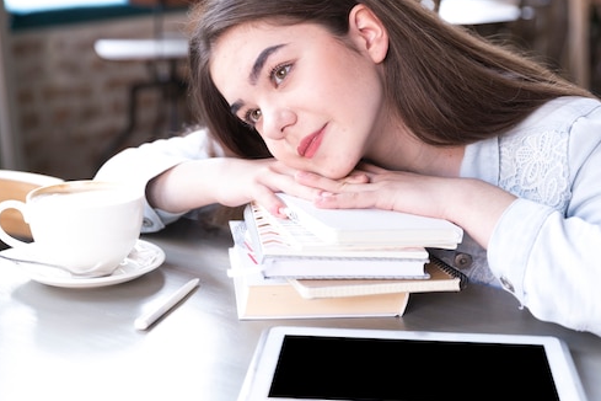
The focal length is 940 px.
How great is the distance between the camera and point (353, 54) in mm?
1115

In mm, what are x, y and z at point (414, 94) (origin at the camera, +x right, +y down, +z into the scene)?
(142, -132, 1157)

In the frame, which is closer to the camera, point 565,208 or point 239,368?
point 239,368

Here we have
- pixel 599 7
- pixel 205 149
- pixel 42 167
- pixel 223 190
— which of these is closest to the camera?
pixel 223 190

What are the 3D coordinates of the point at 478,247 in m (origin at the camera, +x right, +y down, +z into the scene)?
(0.20, 0.05, 1.07)

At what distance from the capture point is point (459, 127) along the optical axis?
1156 mm

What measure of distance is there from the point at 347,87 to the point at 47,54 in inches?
120

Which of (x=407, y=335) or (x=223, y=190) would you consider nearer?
(x=407, y=335)

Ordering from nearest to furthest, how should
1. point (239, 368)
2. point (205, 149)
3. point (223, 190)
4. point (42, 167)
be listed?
1. point (239, 368)
2. point (223, 190)
3. point (205, 149)
4. point (42, 167)

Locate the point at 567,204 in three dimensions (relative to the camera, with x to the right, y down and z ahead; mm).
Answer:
(307, 5, 1072)

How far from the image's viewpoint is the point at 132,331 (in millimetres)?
882

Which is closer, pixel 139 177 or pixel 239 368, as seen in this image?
pixel 239 368

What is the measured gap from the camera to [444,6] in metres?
4.19

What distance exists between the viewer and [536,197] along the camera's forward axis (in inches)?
43.5

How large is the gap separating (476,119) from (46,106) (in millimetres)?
3036

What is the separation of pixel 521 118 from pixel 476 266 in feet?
0.70

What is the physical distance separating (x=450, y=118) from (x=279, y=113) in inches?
9.3

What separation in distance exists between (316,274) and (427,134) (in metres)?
0.36

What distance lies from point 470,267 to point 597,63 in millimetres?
4775

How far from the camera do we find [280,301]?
2.97 ft

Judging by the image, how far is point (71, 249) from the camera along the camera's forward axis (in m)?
0.98

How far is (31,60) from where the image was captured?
3820 millimetres

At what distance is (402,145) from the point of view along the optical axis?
123cm
